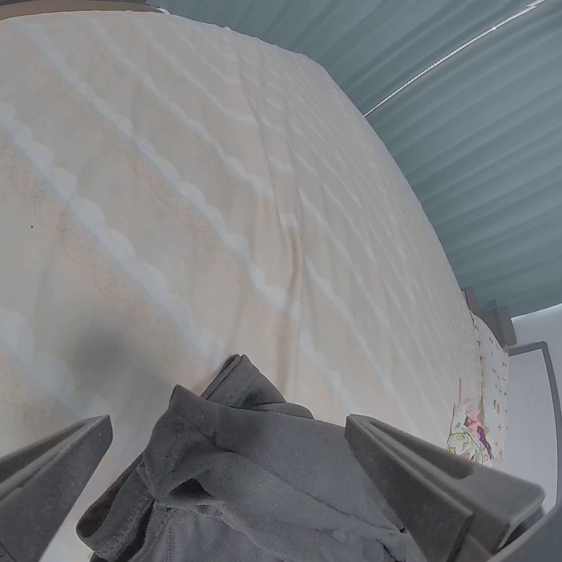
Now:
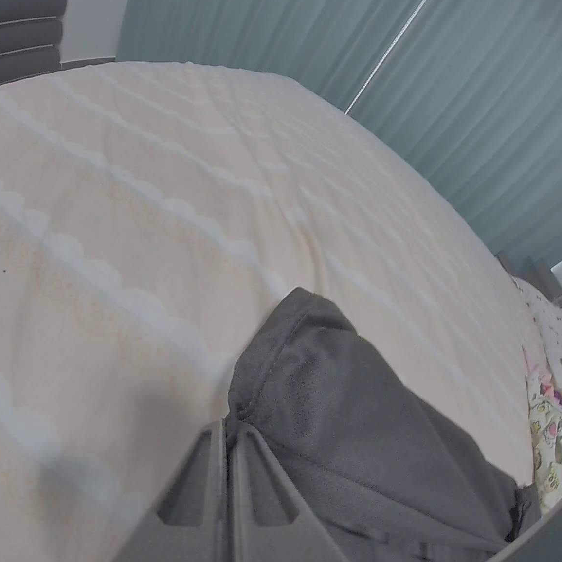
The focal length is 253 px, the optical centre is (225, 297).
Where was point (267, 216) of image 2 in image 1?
[264, 216]
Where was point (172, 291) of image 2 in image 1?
[174, 270]
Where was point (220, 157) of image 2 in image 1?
[236, 147]
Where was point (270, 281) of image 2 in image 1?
[254, 276]
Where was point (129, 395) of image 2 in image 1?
[131, 351]
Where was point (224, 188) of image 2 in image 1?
[233, 180]
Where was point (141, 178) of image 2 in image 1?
[162, 155]
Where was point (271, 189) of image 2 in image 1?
[273, 189]
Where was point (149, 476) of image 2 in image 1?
[137, 415]
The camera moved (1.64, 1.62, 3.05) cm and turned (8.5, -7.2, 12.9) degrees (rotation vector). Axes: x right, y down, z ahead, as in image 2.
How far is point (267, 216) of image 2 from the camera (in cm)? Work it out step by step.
Same point in image 1: (264, 216)
Lens distortion: small
Corrected for the turn = (264, 216) rotated by (-8.5, 7.2, -12.9) degrees = (280, 244)
Shift in y = 244 - 216 = 28 px
Pixels from centre = 244 - 297 = -53 px
Depth = (focal length · move down - pixels from centre · move ahead) / shift = (253 · 1.62 - (-53) · 3.05) / 28 = (409.86 - (-161.65)) / 28 = 571.51 / 28 = 20.4 cm
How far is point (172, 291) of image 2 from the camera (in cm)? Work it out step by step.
Same point in image 1: (174, 270)
Lens distortion: small
Corrected for the turn = (174, 270) rotated by (-8.5, 7.2, -12.9) degrees = (206, 316)
Shift in x = 206 - 172 = 34 px
Pixels from centre = 206 - 225 = -19 px
Depth = (focal length · move right - pixels from centre · move ahead) / shift = (253 · 1.64 - (-19) · 3.05) / 34 = (414.92 - (-57.95)) / 34 = 472.87 / 34 = 13.9 cm
